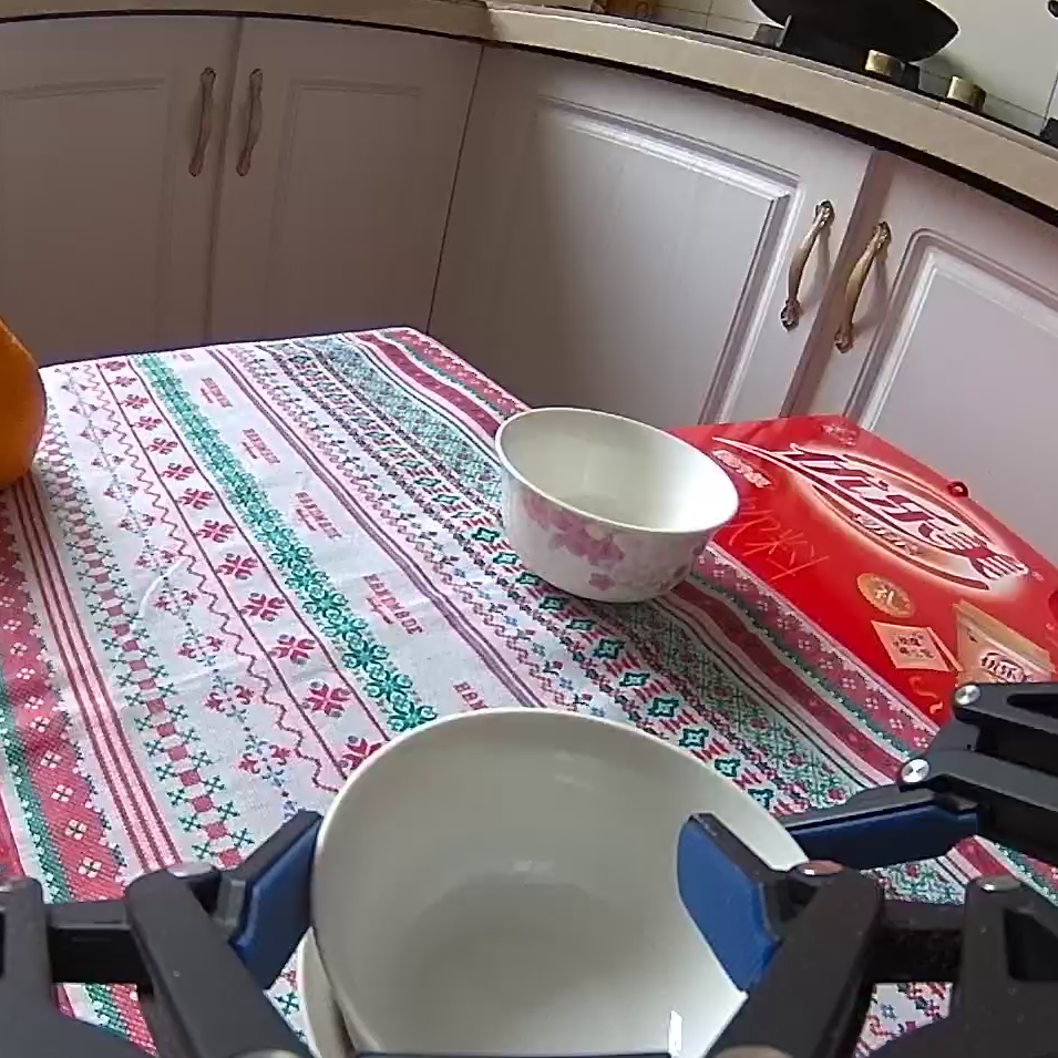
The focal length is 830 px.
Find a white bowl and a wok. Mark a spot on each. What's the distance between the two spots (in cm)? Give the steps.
White bowl: pixel (639, 532), depth: about 31.1 cm
Wok: pixel (849, 7), depth: about 71.7 cm
Gap in the image plane: about 79.9 cm
Depth gap = 71.7 - 31.1 = 40.6 cm
Distance = sqrt(gap in the image plane^2 + depth gap^2) = sqrt(79.9^2 + 40.6^2) = 89.6 cm
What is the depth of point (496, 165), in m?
1.028
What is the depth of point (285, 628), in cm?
30.7
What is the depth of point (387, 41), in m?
0.876
